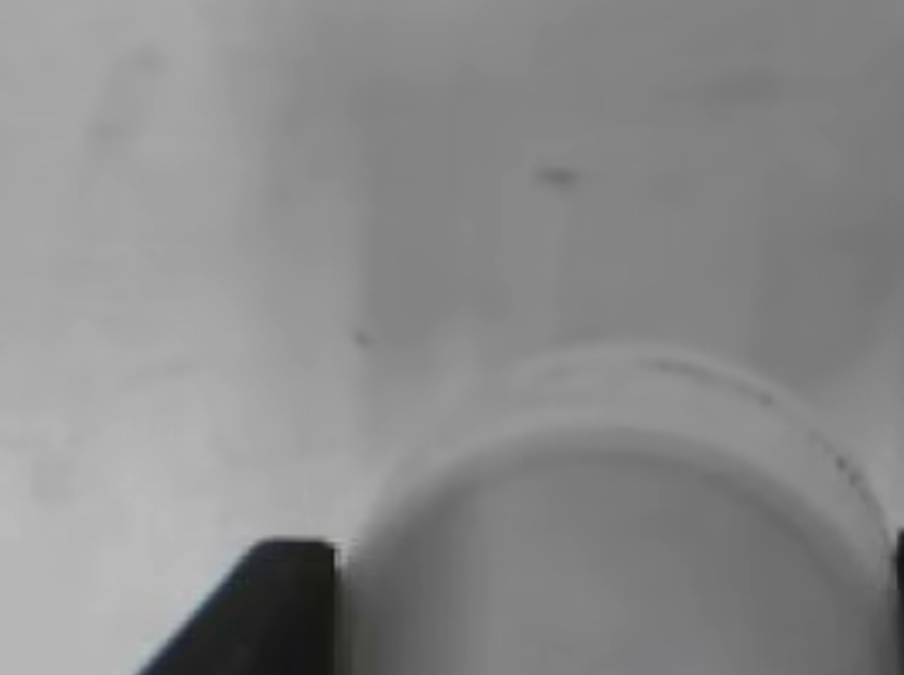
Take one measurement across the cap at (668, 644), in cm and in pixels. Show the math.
Actual size ~ 3.6 cm
Opposite edges: (342, 644), (902, 644)
Size in the image = 902 - 342 = 560 px
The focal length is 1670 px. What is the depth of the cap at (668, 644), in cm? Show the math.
Distance from the camera = focal length * actual size / size in the image = 1670 * 3.6 / 560 = 10.7 cm
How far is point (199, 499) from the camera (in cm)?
14.9
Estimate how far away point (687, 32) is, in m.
0.133
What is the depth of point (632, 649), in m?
0.106
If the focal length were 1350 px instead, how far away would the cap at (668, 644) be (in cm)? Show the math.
Distance from the camera = focal length * actual size / size in the image = 1350 * 3.6 / 560 = 8.7 cm
